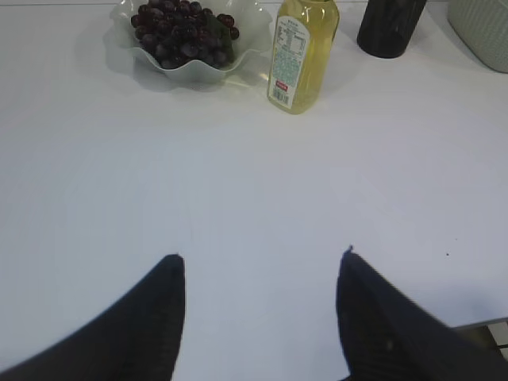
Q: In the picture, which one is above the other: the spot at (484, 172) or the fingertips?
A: The spot at (484, 172).
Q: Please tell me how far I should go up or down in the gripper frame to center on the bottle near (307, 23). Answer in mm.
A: Up: 76 millimetres.
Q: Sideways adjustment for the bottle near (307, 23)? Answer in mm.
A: Right: 52 millimetres.
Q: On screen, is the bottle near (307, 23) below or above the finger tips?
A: Above.
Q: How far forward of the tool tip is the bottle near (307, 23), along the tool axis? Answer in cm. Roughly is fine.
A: About 34 centimetres.
